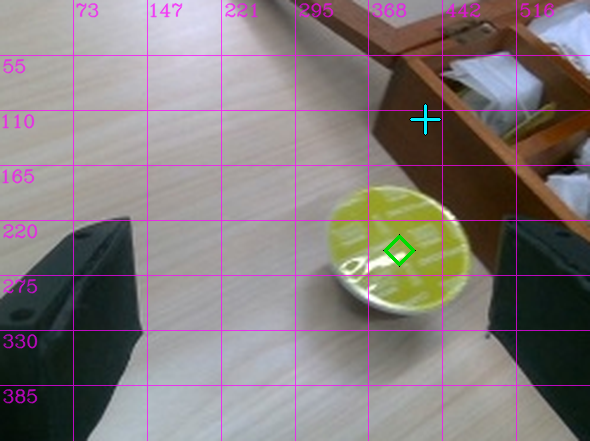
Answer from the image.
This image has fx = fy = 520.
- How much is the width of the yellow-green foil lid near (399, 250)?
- 5.1 centimeters
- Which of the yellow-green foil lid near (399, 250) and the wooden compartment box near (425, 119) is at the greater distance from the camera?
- The wooden compartment box
